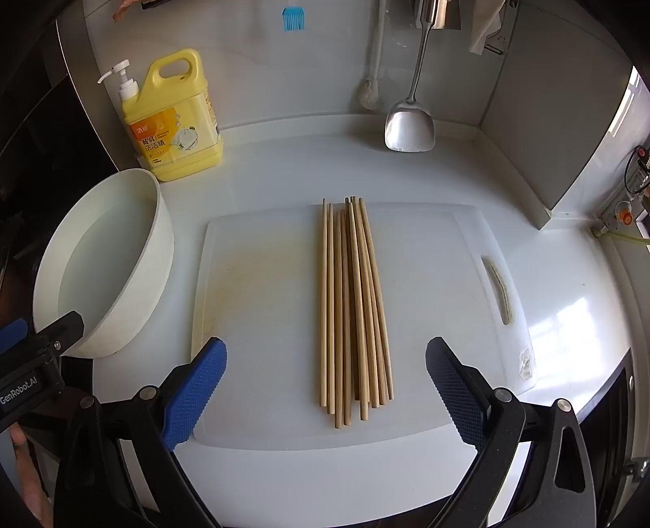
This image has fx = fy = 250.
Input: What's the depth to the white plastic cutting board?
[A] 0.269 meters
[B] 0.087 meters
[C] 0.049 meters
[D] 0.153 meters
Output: [A] 0.269 meters
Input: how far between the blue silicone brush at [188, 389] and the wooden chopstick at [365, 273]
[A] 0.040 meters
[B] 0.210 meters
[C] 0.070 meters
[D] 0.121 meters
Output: [B] 0.210 meters
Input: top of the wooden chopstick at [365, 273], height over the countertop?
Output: 0.020 meters
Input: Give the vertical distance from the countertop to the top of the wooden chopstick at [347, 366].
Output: 0.016 meters
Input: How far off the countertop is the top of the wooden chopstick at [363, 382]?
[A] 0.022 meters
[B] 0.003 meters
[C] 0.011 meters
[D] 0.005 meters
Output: [A] 0.022 meters
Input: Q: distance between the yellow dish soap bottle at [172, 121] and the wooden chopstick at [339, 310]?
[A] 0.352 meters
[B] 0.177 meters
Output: [A] 0.352 meters
